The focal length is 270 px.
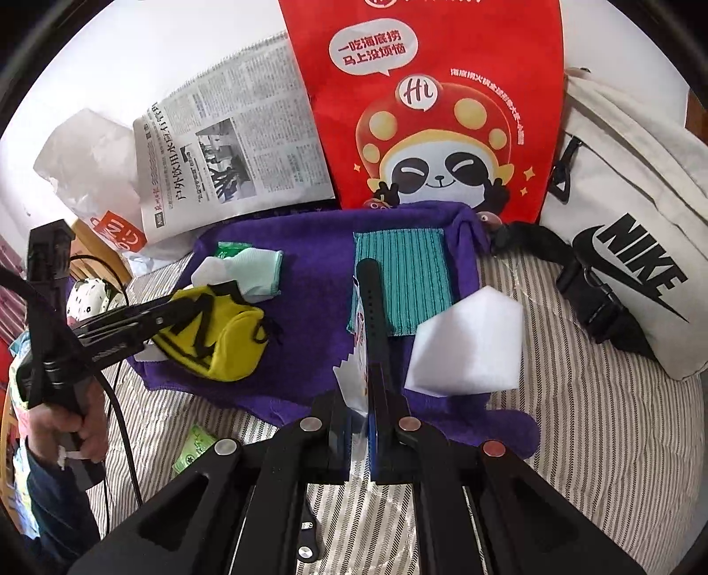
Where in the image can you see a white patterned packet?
[352,385]

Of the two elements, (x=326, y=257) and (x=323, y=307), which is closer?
(x=323, y=307)

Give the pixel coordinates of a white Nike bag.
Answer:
(629, 230)

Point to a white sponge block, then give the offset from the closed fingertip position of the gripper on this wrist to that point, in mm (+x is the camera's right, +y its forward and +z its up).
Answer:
(469, 345), offset (56, 2, 13)

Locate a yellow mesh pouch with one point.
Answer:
[221,336]

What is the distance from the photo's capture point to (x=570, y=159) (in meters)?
0.17

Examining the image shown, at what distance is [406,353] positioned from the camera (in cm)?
20.8

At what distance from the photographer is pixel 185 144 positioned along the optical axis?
9.77 inches

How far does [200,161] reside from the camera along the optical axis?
26.6 centimetres

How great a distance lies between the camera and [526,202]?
0.23 metres

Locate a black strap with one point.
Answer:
(601, 302)

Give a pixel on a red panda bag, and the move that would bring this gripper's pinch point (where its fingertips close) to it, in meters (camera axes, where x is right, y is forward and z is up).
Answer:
[434, 111], offset (0.062, 0.055, 0.197)

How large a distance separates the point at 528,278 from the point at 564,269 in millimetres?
41

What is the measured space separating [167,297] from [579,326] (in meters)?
0.38

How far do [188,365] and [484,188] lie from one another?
30.0 centimetres

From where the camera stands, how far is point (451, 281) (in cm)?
22.4

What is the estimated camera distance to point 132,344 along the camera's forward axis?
0.419ft

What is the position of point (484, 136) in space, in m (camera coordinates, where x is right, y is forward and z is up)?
(0.108, 0.187, 0.143)

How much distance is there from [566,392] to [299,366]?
0.23 meters

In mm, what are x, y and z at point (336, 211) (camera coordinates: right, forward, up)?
(-25, 286, 97)

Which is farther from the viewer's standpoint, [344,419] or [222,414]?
[222,414]

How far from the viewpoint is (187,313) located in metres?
0.17
